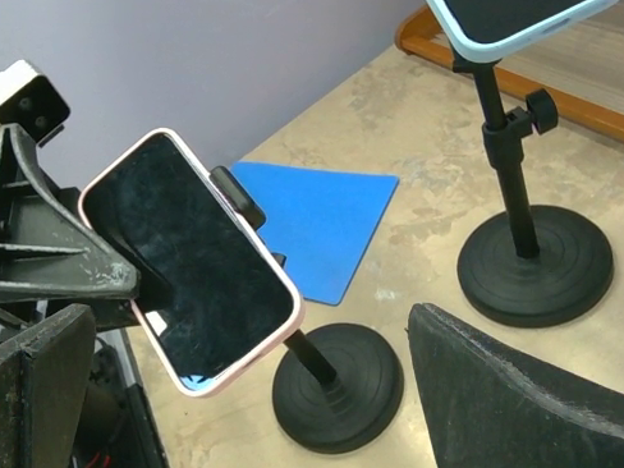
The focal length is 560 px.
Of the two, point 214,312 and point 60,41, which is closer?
point 214,312

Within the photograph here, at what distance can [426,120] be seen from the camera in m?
0.632

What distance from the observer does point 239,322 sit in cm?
26.5

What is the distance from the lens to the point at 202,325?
270 millimetres

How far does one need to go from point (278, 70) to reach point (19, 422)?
0.669m

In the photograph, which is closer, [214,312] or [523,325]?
[214,312]

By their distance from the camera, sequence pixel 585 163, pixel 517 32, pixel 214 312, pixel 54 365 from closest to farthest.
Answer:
pixel 54 365, pixel 517 32, pixel 214 312, pixel 585 163

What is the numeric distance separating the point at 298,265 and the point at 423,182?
0.494 feet

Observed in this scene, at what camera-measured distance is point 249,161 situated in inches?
27.93

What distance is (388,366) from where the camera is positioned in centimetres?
44.2

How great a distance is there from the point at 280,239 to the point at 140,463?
0.861 feet

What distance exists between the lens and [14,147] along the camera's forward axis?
0.291 m

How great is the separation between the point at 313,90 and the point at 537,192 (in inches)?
13.89

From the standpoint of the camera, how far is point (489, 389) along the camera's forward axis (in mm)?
102

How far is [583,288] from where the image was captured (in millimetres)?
421

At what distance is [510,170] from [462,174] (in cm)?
17.7

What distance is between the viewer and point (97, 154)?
669 millimetres

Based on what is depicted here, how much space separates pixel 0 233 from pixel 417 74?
539 millimetres

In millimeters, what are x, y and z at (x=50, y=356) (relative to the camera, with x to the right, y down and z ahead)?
(-55, 26, 112)

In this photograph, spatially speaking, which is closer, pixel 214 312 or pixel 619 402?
pixel 619 402

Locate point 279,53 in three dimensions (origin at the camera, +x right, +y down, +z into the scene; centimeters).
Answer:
(-4.3, -22.7, 70.8)

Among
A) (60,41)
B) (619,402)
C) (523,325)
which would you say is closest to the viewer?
(619,402)

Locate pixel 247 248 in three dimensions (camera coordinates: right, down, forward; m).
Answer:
(-0.033, 0.008, 0.278)
